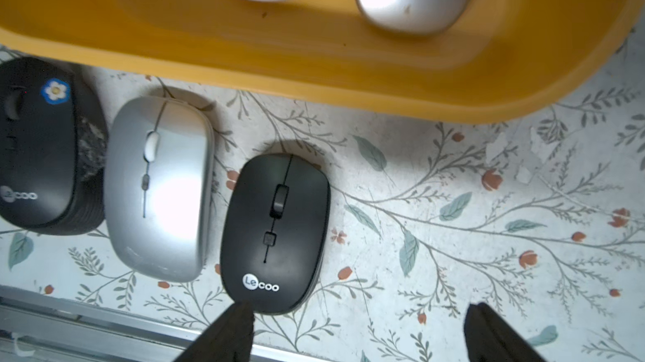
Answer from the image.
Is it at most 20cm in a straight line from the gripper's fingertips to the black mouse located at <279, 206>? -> Yes
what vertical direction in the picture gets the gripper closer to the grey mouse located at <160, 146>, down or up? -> Up
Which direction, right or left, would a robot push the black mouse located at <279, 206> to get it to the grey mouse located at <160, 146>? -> Left
